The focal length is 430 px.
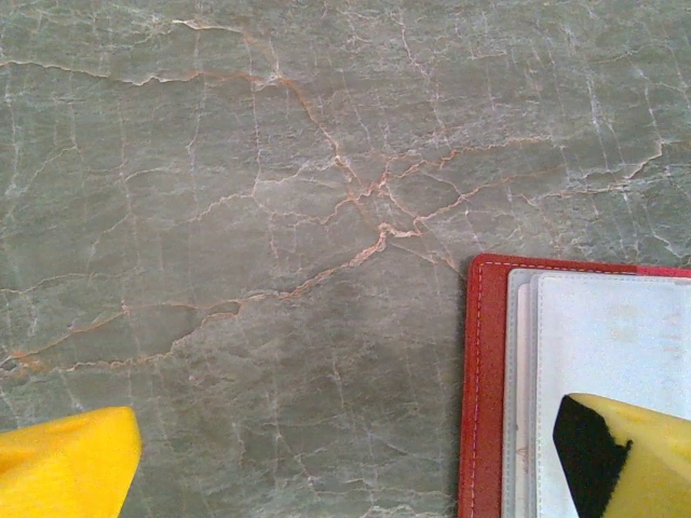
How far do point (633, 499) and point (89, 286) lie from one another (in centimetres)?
15.1

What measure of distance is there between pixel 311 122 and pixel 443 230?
5.9 centimetres

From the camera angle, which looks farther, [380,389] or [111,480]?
[380,389]

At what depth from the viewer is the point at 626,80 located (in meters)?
0.154

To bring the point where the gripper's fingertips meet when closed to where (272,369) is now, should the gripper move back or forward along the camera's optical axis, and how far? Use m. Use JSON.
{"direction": "forward", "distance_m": 0.045}

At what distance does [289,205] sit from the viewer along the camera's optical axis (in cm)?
14.4

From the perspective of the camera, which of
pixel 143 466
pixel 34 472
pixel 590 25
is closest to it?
pixel 34 472

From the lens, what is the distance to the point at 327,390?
0.456ft

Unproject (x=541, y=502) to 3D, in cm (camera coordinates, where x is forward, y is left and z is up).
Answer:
(13.3, -6.4, -7.7)

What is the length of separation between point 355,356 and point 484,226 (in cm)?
6.3

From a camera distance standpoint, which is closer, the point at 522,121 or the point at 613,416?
the point at 613,416

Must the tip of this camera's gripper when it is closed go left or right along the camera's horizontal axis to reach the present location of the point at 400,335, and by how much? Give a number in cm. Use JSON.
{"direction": "right", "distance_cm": 1.9}

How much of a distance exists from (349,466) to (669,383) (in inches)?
4.25

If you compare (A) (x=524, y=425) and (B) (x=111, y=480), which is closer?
(B) (x=111, y=480)

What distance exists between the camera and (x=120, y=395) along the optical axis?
0.445 feet

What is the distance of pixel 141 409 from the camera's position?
0.136 meters

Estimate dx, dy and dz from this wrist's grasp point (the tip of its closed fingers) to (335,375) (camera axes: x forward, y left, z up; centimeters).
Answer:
(4.6, 0.3, -0.3)

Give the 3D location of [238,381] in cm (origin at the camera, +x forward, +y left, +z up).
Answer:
(13.8, 3.3, -4.0)

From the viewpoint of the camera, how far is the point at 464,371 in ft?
0.464

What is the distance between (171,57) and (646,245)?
17.9 cm

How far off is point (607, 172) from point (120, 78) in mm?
174

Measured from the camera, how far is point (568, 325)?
0.137 m

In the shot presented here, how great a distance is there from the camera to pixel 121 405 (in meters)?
0.135

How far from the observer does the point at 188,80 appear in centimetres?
14.6

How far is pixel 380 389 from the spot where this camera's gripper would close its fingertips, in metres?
0.049

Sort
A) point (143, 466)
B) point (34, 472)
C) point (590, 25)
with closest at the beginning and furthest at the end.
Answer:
point (34, 472)
point (143, 466)
point (590, 25)

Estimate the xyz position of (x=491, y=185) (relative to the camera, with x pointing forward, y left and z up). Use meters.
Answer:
(0.148, -0.053, 0.026)
